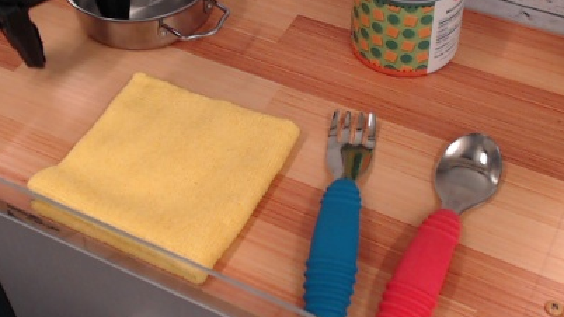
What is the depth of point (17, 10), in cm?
46.1
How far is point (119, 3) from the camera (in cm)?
50.6
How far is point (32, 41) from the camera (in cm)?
48.1
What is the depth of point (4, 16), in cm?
45.9
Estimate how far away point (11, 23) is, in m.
0.46
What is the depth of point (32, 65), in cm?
49.3
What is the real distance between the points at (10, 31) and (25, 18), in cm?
1.1
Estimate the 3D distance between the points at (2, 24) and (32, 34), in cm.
1.7
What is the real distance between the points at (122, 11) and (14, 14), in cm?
7.1
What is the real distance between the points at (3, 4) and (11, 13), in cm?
0.6
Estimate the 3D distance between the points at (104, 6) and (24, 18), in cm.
6.4
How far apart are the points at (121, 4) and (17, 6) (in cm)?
6.7
